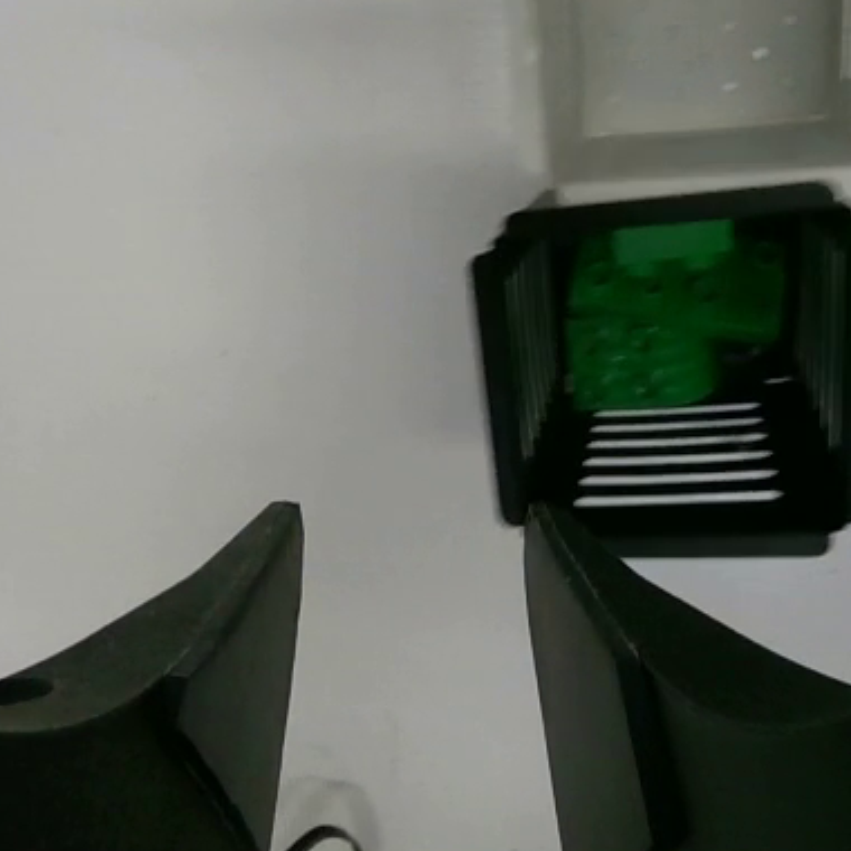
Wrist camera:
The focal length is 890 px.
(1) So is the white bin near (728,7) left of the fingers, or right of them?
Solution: right
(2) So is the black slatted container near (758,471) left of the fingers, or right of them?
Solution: right
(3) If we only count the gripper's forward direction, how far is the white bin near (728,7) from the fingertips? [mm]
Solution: approximately 174 mm
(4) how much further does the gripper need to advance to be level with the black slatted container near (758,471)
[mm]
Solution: approximately 55 mm
